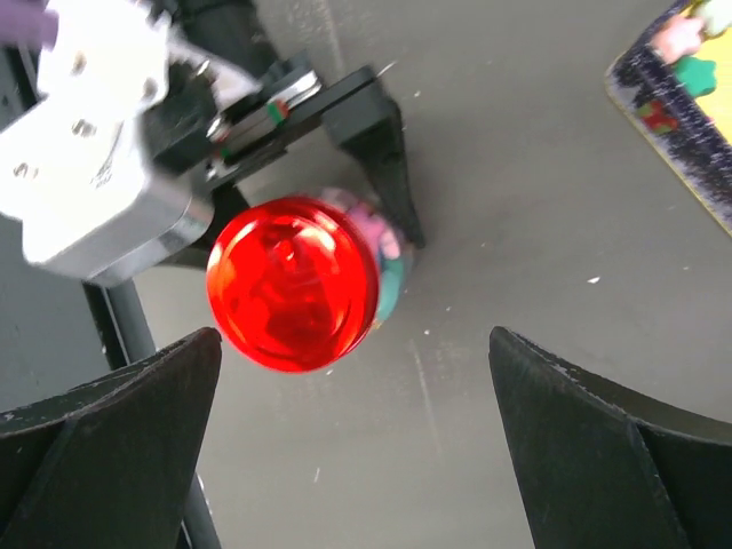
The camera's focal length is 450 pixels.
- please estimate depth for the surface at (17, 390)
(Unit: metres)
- 0.339 m
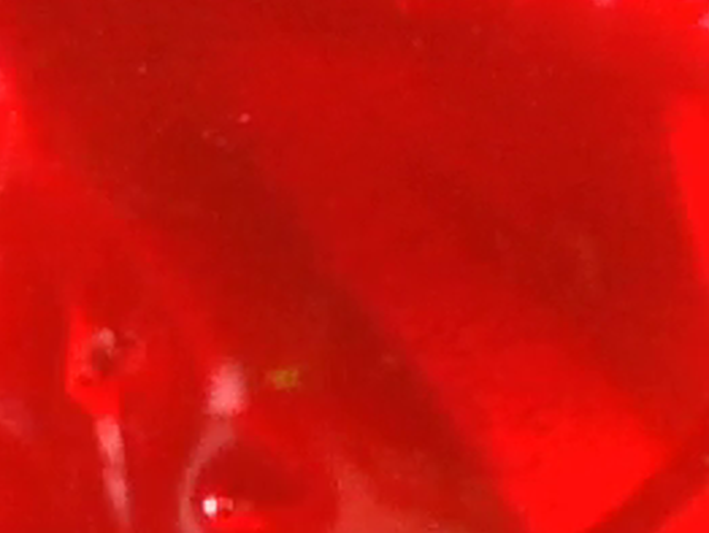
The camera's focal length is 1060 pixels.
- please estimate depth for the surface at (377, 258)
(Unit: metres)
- 0.054 m
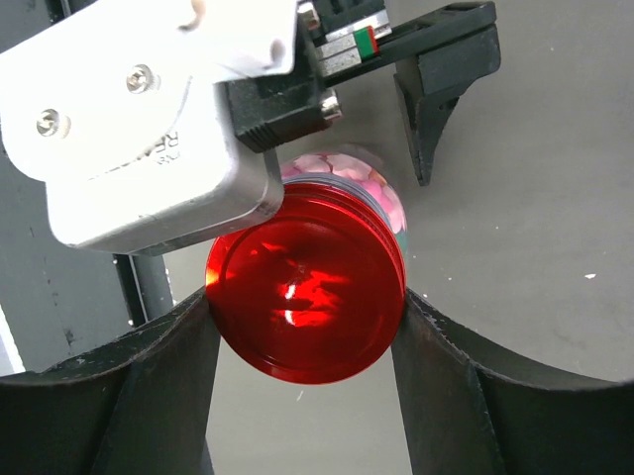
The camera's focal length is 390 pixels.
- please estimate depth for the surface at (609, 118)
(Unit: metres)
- 0.225 m
